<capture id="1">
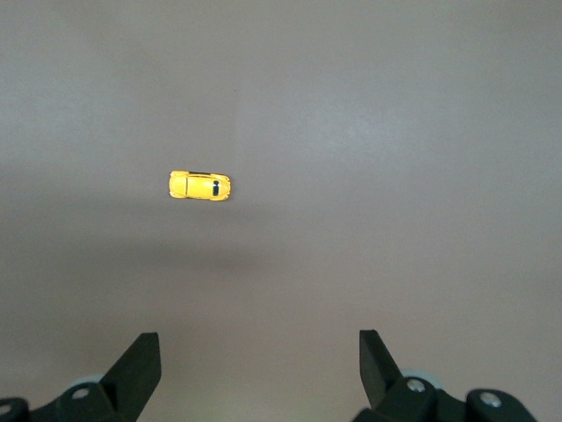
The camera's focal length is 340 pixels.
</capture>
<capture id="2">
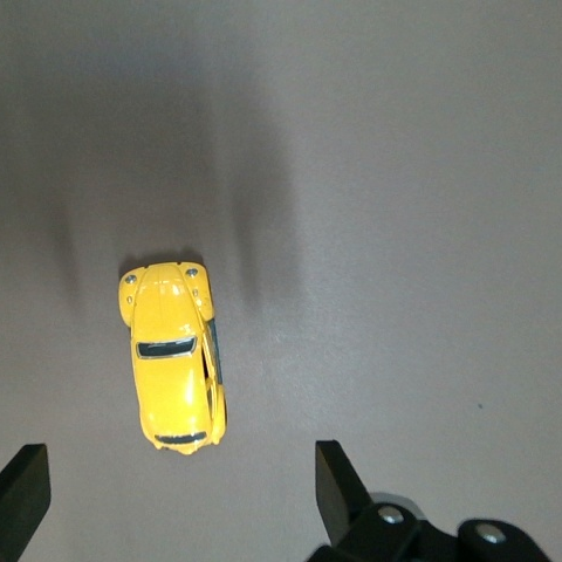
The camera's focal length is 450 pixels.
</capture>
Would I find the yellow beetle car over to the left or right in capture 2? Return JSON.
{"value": "left"}

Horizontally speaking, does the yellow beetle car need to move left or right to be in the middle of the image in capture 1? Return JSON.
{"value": "right"}

